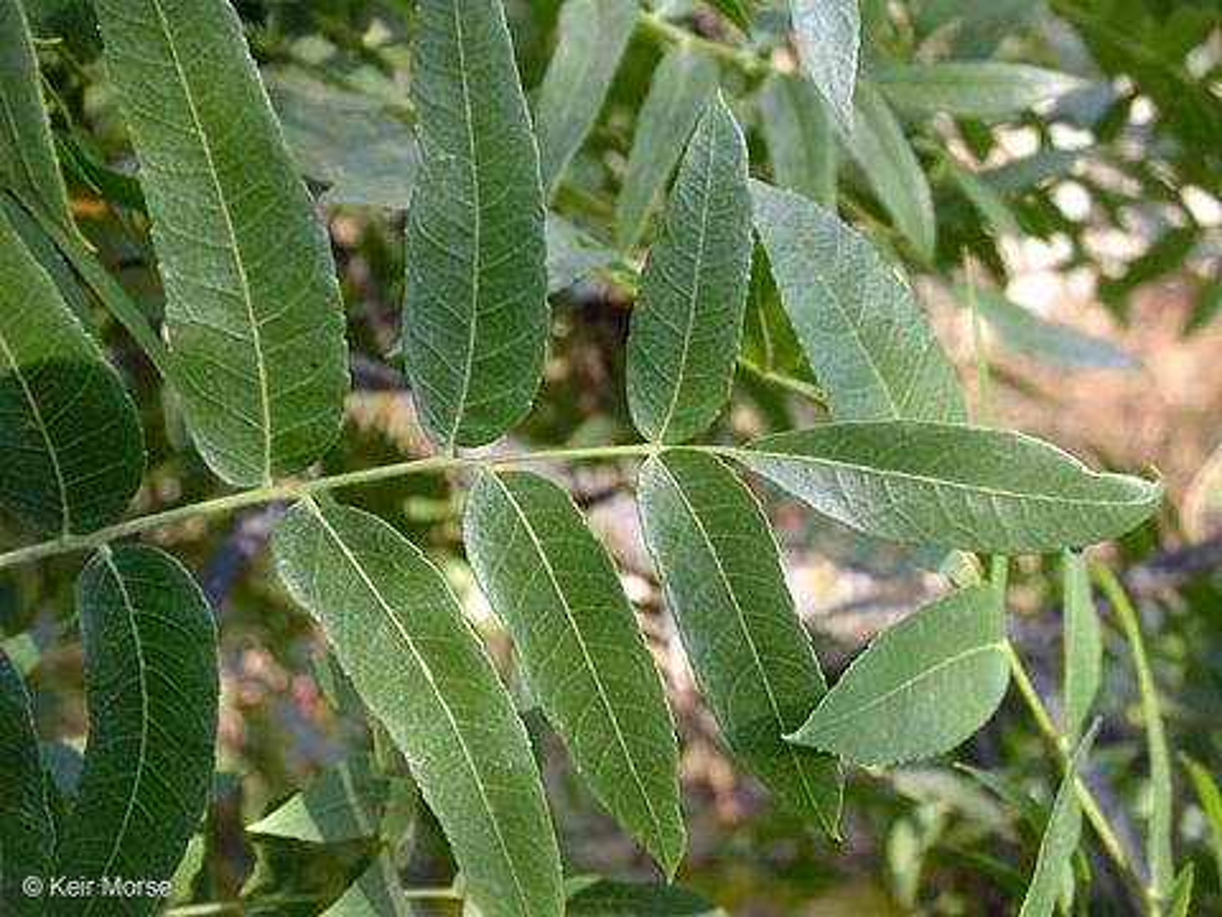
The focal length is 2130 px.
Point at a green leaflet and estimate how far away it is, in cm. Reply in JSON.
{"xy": [950, 487], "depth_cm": 35.3}
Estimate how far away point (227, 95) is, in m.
0.322
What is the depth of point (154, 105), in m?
0.320
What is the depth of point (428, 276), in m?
0.352
